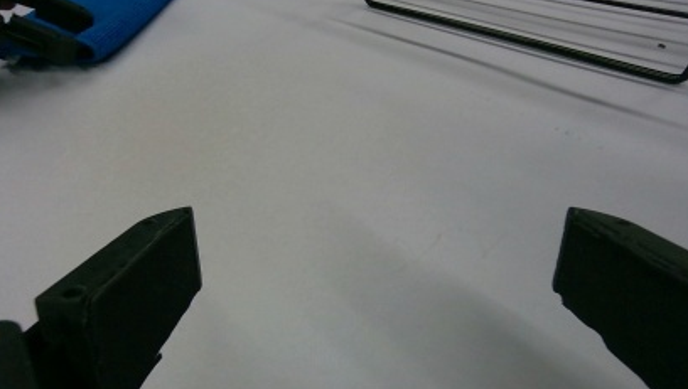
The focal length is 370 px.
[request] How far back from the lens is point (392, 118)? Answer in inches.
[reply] 7.8
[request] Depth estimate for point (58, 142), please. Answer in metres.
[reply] 0.253
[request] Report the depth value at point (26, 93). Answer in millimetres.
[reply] 308
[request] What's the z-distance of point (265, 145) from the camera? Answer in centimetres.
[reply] 20.6
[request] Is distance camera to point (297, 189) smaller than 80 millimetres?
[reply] No
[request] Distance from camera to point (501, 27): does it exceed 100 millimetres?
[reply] Yes
